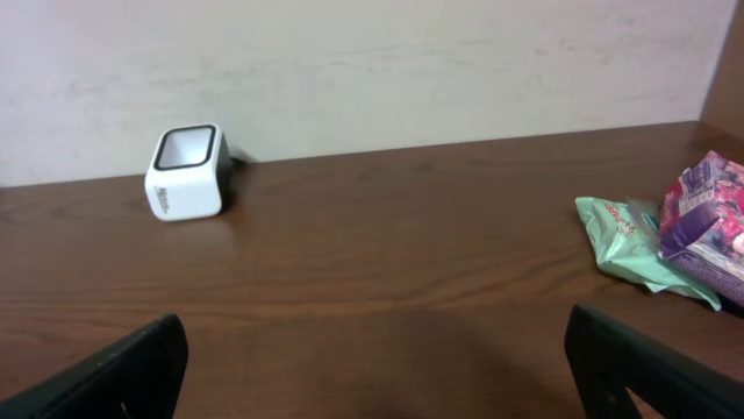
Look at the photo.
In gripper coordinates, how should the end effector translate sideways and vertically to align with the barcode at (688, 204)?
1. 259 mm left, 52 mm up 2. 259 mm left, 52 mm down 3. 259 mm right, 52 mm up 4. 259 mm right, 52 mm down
4. 259 mm right, 52 mm down
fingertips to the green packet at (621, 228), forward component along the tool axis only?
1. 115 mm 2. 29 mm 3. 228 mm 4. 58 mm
3. 228 mm
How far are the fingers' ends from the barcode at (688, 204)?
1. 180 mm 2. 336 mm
2. 336 mm
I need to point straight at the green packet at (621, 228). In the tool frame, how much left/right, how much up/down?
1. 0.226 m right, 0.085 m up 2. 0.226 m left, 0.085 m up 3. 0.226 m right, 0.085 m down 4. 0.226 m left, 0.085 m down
3. 0.226 m right, 0.085 m down
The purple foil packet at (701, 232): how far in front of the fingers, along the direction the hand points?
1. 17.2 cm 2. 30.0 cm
1. 17.2 cm
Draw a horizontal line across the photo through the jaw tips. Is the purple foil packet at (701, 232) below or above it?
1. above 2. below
1. above
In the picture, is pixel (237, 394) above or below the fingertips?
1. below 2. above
1. below
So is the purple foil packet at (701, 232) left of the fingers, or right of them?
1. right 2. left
1. right
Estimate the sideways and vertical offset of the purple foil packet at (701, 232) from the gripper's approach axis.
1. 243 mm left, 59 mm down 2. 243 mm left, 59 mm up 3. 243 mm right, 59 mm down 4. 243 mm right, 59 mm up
3. 243 mm right, 59 mm down
